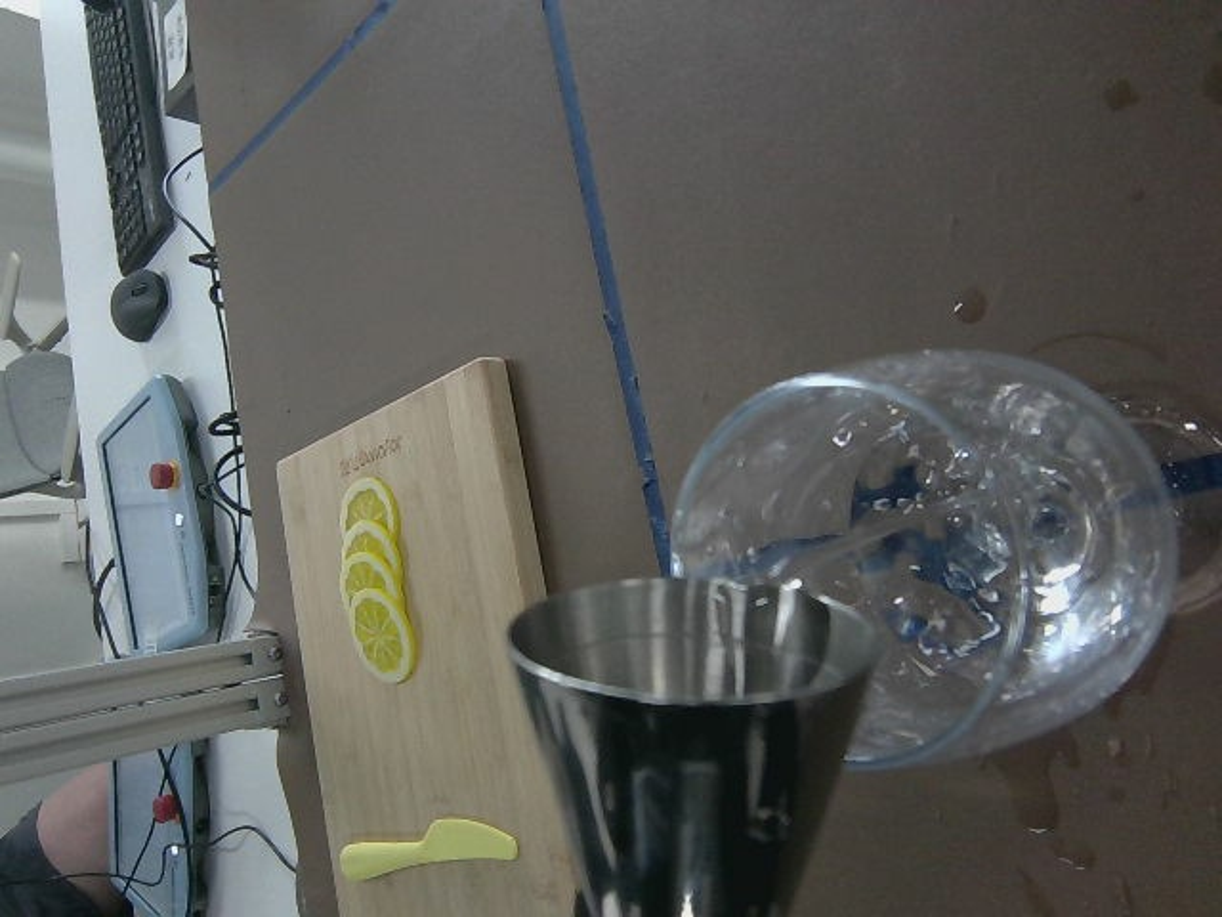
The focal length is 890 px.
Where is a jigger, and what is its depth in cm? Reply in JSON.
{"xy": [694, 705], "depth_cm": 14.8}
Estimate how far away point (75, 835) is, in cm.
122.3
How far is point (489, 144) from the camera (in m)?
0.496
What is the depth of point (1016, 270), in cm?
30.8
